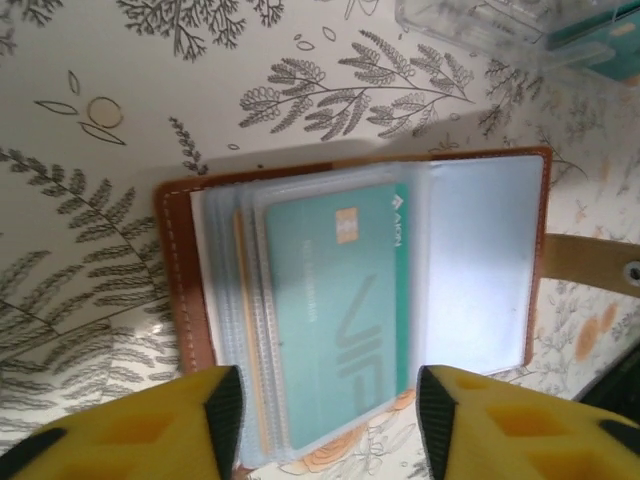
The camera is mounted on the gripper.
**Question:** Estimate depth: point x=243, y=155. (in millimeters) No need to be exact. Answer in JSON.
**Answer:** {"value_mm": 116}

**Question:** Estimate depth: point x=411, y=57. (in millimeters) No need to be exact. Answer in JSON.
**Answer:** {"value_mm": 146}

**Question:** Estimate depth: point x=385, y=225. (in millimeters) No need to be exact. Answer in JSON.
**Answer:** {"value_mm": 134}

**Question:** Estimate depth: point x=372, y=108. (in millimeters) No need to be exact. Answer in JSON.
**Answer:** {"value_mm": 141}

